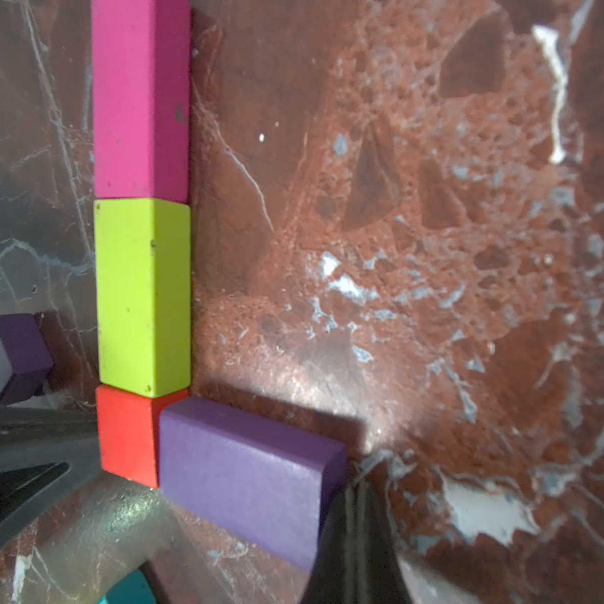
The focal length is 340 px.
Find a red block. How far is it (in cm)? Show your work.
Pixel: (127, 411)
Endpoints: (137, 482), (141, 396)
Span in pixels = √((141 - 137)² + (482 - 396)²) = 86 px
Physical span ≈ 3.0 cm
Depth = focal length × physical span / span in pixels = 340 × 3.0 / 86 = 11.9 cm
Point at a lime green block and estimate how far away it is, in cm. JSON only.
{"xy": [140, 227], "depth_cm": 10.6}
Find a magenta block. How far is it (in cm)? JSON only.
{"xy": [140, 30], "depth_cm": 10.0}
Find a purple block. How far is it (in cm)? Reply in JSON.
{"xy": [258, 474], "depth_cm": 9.4}
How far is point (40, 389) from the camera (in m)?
0.170
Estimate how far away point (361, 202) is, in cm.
9.1
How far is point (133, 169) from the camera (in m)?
0.106
